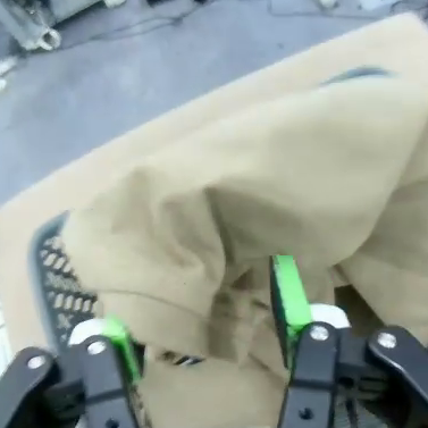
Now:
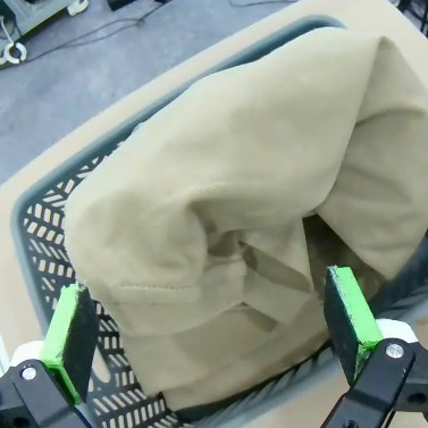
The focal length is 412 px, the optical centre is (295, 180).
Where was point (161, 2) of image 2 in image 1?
[200, 3]
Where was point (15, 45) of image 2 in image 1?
[49, 32]
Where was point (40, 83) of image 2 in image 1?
[71, 72]
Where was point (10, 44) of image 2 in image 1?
[45, 31]
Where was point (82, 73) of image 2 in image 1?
[114, 66]
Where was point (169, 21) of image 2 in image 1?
[207, 23]
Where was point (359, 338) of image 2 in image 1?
on the gripper
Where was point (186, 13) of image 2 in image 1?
[224, 16]
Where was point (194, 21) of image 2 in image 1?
[231, 25]
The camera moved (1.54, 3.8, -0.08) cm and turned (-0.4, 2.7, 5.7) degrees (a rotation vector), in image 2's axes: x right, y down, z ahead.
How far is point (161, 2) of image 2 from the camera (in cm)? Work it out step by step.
In image 1: (200, 3)
Lens distortion: too large to triangulate
Depth by eye ≈ 144.1 cm
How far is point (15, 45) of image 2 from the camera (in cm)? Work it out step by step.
In image 1: (49, 32)
Lens distortion: too large to triangulate
Depth by eye ≈ 142.6 cm
